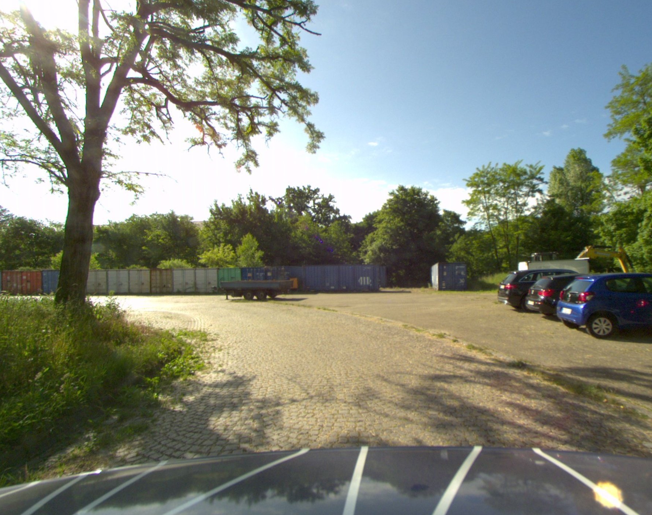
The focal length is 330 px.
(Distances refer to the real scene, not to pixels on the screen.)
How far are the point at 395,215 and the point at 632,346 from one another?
128ft

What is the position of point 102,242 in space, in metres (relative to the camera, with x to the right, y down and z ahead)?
(-36.68, -2.27, 61.22)

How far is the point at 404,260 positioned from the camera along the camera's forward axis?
43.7m

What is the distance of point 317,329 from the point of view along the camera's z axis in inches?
412

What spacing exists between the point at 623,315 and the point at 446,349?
388cm

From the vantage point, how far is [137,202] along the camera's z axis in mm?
10418

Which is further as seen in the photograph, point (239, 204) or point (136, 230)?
point (136, 230)

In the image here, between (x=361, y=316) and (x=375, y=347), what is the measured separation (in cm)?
549

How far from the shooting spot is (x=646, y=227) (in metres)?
20.7

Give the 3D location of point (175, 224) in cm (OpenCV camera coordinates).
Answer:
(-2325, -508, 5687)

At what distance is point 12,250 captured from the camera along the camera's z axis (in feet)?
212

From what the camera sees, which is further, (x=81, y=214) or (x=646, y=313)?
(x=81, y=214)

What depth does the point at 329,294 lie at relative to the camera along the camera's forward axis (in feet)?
96.0

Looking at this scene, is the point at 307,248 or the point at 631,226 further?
the point at 307,248

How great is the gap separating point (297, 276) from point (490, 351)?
26.0 meters

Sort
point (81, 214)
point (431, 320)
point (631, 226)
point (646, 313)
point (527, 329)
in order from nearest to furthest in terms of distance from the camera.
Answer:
point (646, 313)
point (81, 214)
point (527, 329)
point (431, 320)
point (631, 226)

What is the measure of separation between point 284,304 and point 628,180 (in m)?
35.4

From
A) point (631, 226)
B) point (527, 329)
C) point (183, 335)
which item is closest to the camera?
point (527, 329)

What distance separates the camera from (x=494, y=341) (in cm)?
781

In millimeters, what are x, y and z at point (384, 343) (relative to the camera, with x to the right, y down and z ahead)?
(1521, 2179, 8224)

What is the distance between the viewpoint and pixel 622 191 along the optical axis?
3070 centimetres

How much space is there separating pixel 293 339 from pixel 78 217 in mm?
5484

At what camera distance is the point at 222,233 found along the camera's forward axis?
64698 mm
